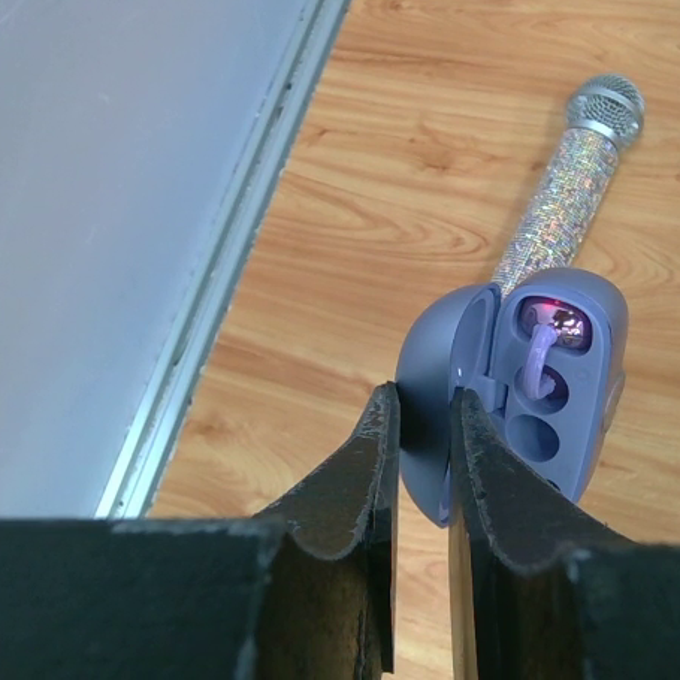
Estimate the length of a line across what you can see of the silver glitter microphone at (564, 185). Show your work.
Physical size ≈ 3.9 cm
Endpoints: (542, 176), (600, 201)
Apparent size = √((600 − 542)² + (201 − 176)²) = 63 px
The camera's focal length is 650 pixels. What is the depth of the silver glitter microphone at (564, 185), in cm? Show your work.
Depth = focal length × physical size / apparent size = 650 × 3.9 / 63 = 40.2 cm
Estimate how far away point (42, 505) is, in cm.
40.0
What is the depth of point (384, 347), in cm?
42.1
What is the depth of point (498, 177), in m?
0.448
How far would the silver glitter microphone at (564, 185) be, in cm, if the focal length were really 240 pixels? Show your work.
Depth = focal length × physical size / apparent size = 240 × 3.9 / 63 = 14.9 cm
